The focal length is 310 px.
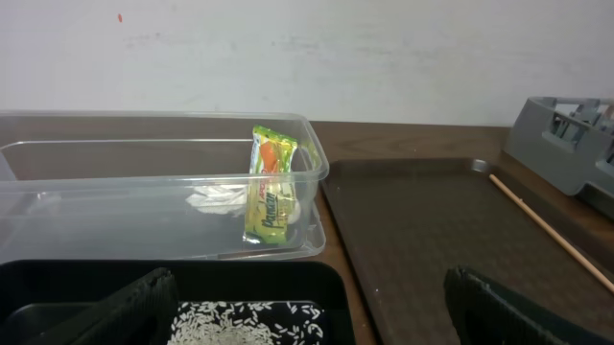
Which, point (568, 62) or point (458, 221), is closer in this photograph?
point (458, 221)

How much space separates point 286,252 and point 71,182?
18.9 centimetres

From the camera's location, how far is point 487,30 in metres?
0.570

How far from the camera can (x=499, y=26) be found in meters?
0.570

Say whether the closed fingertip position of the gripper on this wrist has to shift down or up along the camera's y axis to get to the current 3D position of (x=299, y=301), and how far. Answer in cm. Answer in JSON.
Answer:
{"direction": "down", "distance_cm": 7.6}

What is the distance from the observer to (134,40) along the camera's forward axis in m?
0.505

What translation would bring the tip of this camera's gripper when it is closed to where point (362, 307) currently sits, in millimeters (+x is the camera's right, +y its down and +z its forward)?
(47, 83, 176)

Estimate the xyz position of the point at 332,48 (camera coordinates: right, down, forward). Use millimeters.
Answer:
(41, -222, 552)

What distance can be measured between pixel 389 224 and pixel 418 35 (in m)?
0.379

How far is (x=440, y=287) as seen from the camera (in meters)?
0.297

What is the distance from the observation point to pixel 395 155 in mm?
523

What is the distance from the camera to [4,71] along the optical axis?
505 millimetres

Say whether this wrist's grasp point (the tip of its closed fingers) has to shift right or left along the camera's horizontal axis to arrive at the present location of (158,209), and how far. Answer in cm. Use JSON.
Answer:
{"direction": "left", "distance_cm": 12.4}

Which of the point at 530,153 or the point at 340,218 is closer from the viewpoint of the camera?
the point at 340,218

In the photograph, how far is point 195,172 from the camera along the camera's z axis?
0.376m

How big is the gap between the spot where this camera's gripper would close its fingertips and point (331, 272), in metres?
0.165

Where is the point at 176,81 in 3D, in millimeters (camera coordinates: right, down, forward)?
(-235, -161, 547)

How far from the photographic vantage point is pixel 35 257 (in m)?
0.258

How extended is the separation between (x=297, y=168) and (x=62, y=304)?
0.242 m

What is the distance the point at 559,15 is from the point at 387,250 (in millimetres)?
589

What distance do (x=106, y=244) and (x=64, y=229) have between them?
3.3cm

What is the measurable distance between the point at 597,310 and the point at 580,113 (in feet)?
1.449

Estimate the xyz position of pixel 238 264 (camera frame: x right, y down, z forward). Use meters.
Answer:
(-0.058, 0.074, 0.253)

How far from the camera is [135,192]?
9.45 inches

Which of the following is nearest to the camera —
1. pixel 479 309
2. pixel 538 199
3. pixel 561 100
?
pixel 479 309

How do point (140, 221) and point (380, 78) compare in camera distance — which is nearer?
point (140, 221)

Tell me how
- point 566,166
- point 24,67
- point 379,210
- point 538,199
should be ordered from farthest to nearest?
point 24,67
point 566,166
point 538,199
point 379,210
